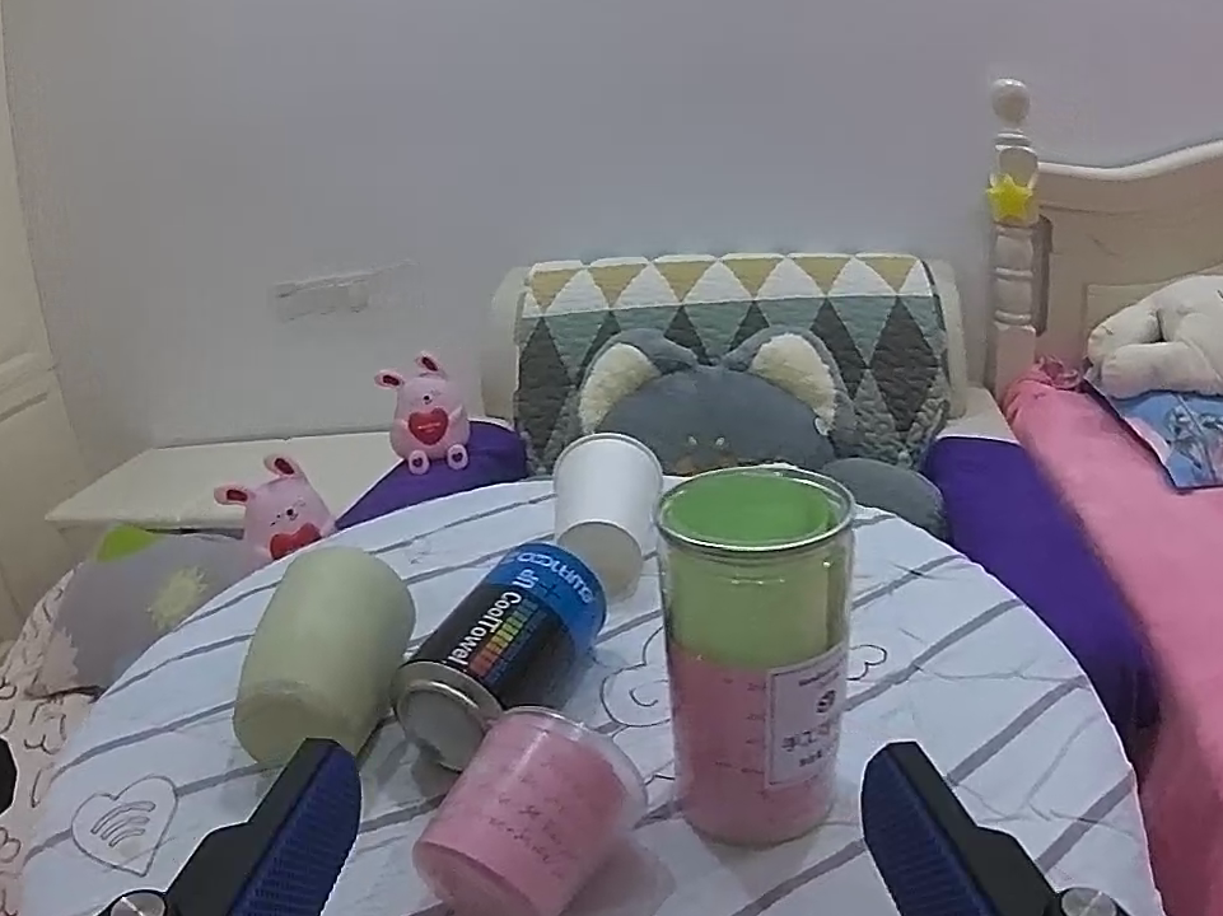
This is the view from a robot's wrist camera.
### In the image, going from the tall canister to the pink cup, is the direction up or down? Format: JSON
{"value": "down"}

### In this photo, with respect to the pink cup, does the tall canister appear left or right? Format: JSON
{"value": "right"}

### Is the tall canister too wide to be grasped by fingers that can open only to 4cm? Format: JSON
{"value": true}

